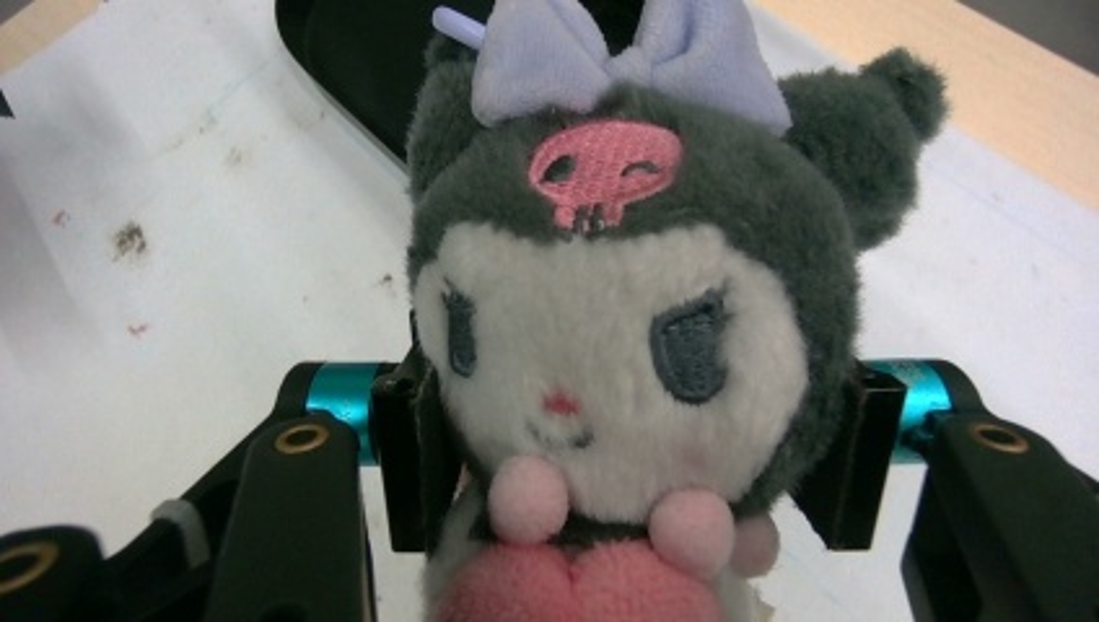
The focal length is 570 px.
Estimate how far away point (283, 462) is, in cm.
6.2
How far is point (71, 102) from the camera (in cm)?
35.2
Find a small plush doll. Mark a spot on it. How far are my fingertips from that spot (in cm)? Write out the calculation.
Where the fingertips would meet: at (593, 343), depth ≈ 11.2 cm
Small plush doll: at (657, 193), depth ≈ 5.2 cm
Forward = object depth − fingertip depth = 5.2 − 11.2 = -6.0 cm
Right of the fingertips ≈ 0.1 cm
Down from the fingertips ≈ -1.7 cm
Straight-line distance = √(forward² + right² + down²) = √((-6.0)² + 0.1² + (-1.7)²) = 6.2 cm
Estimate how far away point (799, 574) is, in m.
0.22
